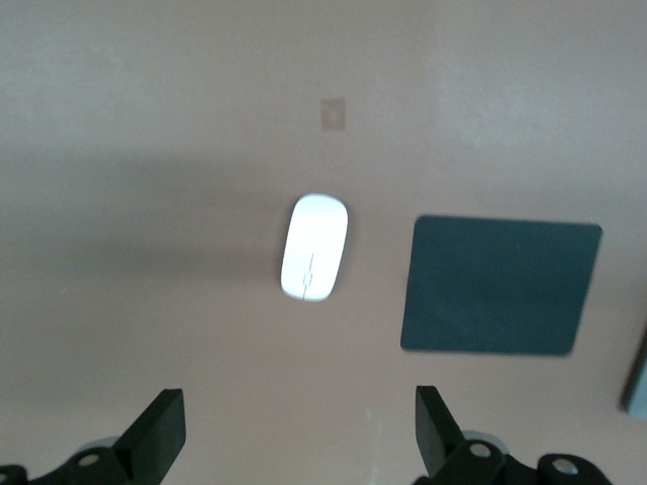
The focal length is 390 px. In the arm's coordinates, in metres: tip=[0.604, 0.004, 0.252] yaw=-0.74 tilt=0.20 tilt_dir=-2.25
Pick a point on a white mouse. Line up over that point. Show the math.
White mouse: pixel (319, 216)
Where the gripper would land: (313, 238)
Offset right in the picture: about 0.007 m
Offset up in the picture: about 0.022 m
Picture right, in the arm's axes = (cos(yaw), sin(yaw)) = (cos(-0.74), sin(-0.74)) = (0.738, -0.674)
Picture up, in the arm's axes = (-sin(yaw), cos(yaw)) = (0.674, 0.738)
Move = offset right * picture right + offset up * picture up = 0.007 * (0.738, -0.674) + 0.022 * (0.674, 0.738) = (0.020, 0.012) m
Target = tip + move = (0.604, 0.004) + (0.020, 0.012) = (0.624, 0.016) m
Distance to move = sqrt(0.020^2 + 0.012^2) = 0.023 m
Lined up to begin with (within 0.02 m)? 0.023 >= 0.02, so no
